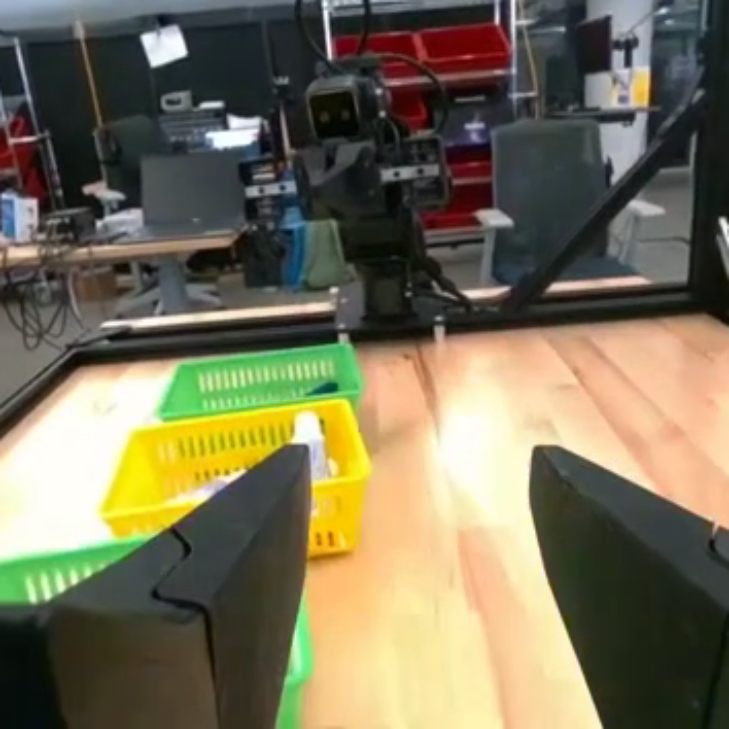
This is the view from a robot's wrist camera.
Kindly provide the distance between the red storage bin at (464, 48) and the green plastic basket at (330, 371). I'd say 3388 millimeters.
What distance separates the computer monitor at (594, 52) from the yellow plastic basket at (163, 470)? Roughly 3746 millimeters.
